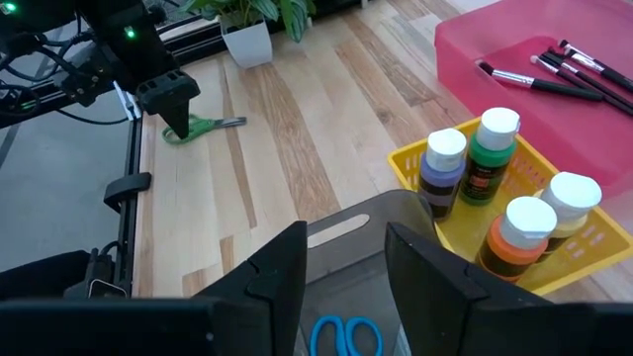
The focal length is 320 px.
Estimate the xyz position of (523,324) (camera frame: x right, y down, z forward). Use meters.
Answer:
(0.029, 0.020, 0.044)

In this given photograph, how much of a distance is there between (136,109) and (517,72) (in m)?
0.554

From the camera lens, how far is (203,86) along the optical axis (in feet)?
1.720

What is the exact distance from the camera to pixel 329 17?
0.580 meters

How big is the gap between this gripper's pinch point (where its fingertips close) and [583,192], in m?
0.176

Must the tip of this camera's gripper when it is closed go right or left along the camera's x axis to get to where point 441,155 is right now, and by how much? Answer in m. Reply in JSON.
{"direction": "right", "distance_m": 0.081}

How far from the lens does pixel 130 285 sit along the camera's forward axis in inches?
13.08

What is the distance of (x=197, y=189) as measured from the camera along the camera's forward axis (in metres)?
0.394

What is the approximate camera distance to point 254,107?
0.468m

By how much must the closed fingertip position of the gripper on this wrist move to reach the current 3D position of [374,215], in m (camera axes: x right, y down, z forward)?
(0.036, 0.011, 0.150)

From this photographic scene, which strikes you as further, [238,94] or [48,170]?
[48,170]

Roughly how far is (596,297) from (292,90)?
40.7 centimetres

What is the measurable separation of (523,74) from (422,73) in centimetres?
12.3

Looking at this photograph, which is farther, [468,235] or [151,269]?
[151,269]

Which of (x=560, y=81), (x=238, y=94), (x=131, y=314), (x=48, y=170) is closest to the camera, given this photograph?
(x=131, y=314)

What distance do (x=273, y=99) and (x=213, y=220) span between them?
0.203 m

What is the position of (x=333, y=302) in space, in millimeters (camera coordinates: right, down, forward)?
(15, 109, 284)

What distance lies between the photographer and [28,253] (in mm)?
1571

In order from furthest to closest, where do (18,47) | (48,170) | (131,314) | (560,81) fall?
(48,170) > (560,81) > (18,47) > (131,314)

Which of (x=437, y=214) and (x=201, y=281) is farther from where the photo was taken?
(x=201, y=281)

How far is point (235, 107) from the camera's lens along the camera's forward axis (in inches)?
18.76

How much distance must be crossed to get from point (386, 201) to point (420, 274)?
0.583 feet

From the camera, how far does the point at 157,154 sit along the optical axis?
0.447 m

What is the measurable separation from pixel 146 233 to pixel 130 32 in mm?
217

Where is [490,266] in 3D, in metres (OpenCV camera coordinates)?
(0.128, 0.065, 0.237)

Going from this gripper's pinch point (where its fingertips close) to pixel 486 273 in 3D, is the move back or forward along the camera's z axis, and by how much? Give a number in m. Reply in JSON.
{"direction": "back", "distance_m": 0.041}

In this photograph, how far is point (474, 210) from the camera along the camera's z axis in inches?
12.21
